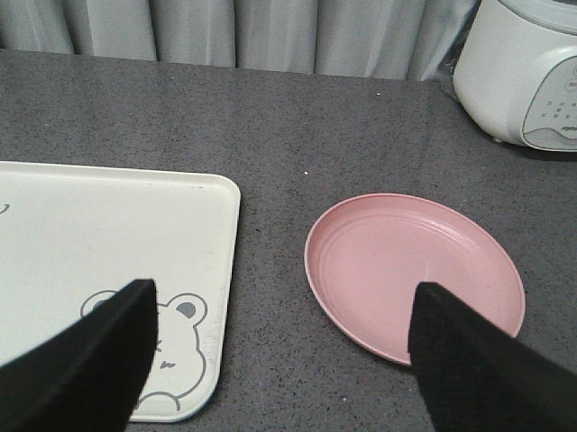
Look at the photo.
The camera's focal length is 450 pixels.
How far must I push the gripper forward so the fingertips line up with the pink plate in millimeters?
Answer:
approx. 303 mm
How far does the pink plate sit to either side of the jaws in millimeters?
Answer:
92 mm right
